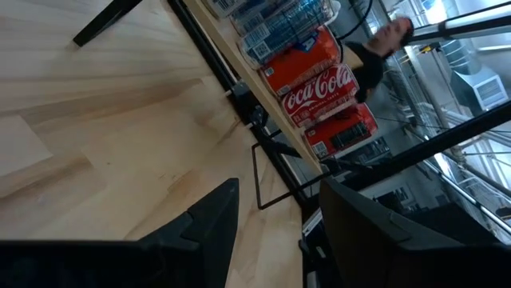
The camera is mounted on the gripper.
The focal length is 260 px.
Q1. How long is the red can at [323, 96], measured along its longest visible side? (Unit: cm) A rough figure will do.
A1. 12

